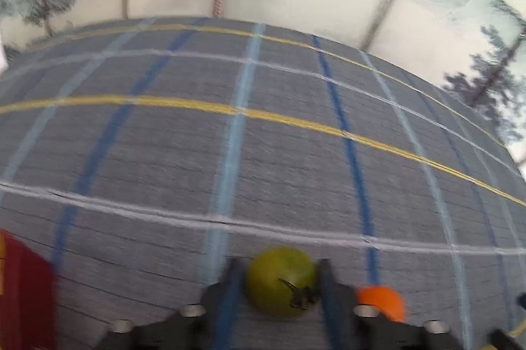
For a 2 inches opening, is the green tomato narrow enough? Yes
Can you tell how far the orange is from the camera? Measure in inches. 4.3
